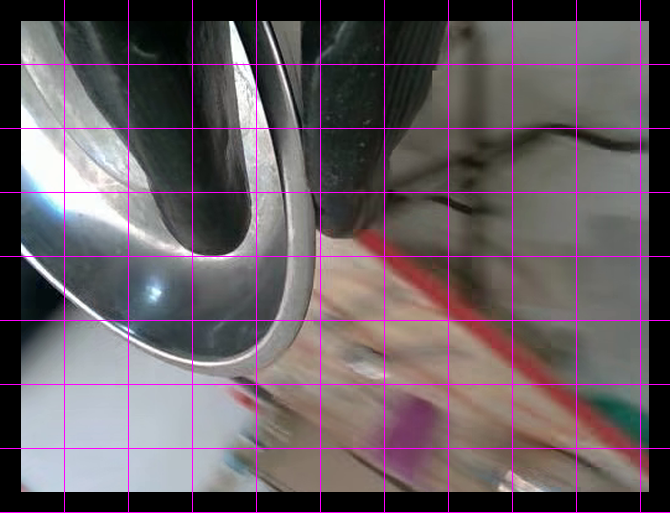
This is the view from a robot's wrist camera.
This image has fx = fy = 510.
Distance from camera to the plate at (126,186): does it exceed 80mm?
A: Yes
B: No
A: Yes
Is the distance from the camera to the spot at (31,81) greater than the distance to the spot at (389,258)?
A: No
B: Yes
A: No
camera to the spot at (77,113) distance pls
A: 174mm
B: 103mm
A: 174mm
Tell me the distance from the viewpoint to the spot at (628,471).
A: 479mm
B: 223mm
A: 479mm
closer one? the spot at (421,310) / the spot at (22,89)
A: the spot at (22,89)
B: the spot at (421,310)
A: the spot at (22,89)
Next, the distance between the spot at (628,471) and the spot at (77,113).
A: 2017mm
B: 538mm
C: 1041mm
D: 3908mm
B: 538mm
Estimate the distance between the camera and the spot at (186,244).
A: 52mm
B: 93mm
B: 93mm
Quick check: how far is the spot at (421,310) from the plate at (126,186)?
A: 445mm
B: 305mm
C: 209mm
B: 305mm
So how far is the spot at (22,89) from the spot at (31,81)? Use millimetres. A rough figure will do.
8mm
